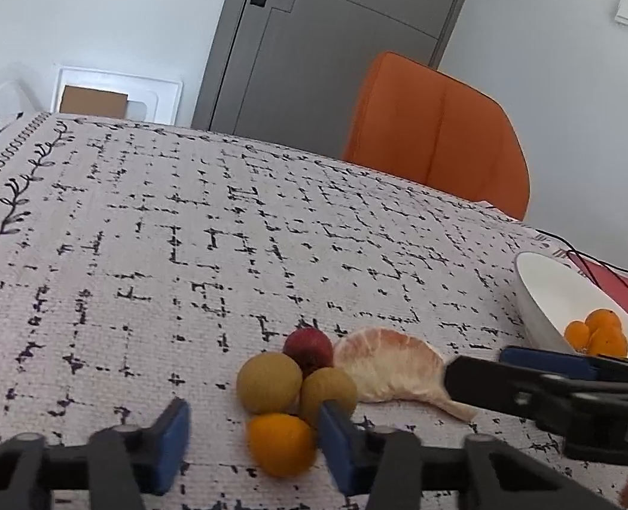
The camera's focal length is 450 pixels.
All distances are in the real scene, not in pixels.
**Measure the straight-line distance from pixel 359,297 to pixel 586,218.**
1050 millimeters

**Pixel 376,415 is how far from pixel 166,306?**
113 millimeters

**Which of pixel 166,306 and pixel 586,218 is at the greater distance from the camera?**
pixel 586,218

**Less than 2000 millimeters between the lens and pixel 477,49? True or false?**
true

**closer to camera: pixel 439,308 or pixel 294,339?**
pixel 294,339

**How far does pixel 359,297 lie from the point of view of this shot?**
274 millimeters

